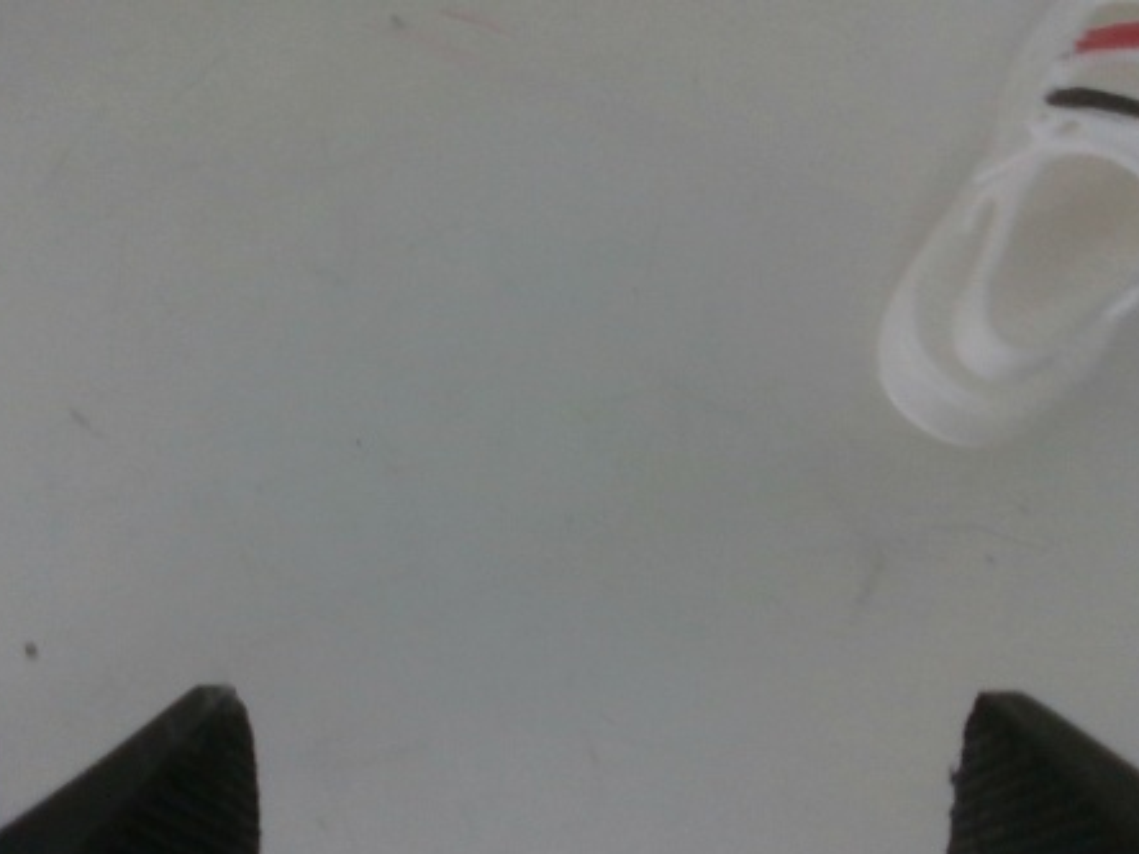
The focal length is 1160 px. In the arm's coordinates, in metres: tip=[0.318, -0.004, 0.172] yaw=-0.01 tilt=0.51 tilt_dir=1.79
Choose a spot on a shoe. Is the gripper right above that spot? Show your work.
Shoe: pixel (1076, 211)
Going straight down, the gripper lands at: (651, 698)
Gap right in the picture ≈ 0.085 m
Gap up in the picture ≈ 0.096 m
Picture right, in the arm's axes = (cos(yaw), sin(yaw)) = (cos(-0.01), sin(-0.01)) = (1.000, -0.010)
Picture up, in the arm's axes = (-sin(yaw), cos(yaw)) = (0.010, 1.000)
Move = gap right · picture right + gap up · picture up = 0.085 · (1.000, -0.010) + 0.096 · (0.010, 1.000) = (0.086, 0.095) m
Goal = tip + move = (0.318, -0.004) + (0.086, 0.095) = (0.404, 0.091) m
Length of the move = √(0.086² + 0.095²) = 0.128 m
Lined up (within 0.02 m)? 0.128 ≥ 0.02, so no
